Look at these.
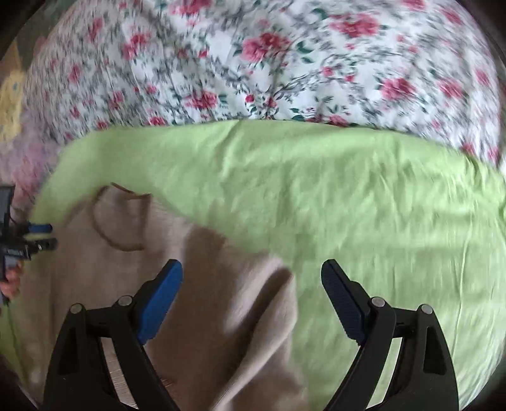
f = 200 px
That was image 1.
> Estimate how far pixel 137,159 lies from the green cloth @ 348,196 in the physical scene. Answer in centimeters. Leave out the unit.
30.0
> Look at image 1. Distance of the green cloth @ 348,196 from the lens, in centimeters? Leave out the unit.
19.8
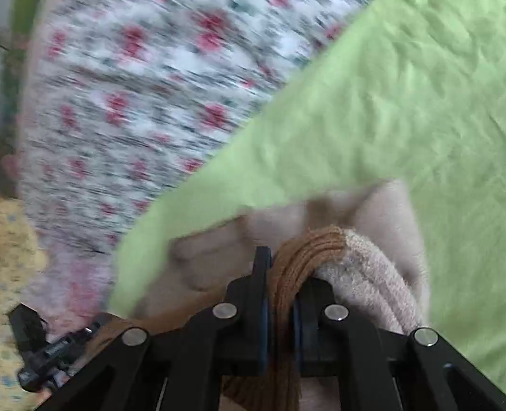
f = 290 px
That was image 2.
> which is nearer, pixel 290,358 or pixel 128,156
pixel 290,358
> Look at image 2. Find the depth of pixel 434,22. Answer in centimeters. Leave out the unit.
17.4
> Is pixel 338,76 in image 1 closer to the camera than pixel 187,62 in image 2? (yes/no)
Yes
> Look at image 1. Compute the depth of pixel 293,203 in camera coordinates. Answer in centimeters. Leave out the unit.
20.7
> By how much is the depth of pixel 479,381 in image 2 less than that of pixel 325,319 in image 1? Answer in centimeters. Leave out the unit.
9.6
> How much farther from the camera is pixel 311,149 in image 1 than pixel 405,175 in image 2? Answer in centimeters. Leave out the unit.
5.0
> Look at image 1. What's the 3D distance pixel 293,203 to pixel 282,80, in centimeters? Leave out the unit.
15.4
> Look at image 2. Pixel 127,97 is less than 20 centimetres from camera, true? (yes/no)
No
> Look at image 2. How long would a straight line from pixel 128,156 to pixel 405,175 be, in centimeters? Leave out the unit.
39.5
